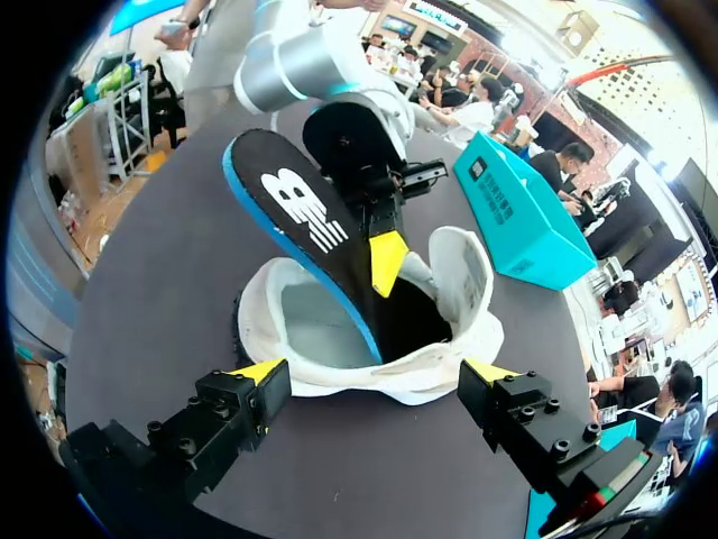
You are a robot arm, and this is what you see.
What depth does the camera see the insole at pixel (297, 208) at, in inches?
It's 4.0 inches away.
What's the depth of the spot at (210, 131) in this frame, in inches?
The spot at (210, 131) sits about 13.0 inches away.
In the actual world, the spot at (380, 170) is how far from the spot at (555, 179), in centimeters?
My estimate is 175.5 centimeters.
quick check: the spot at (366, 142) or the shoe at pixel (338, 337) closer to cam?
The spot at (366, 142) is nearer.
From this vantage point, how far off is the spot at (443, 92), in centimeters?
About 205.9 centimeters.
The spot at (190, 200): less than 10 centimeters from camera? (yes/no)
No.
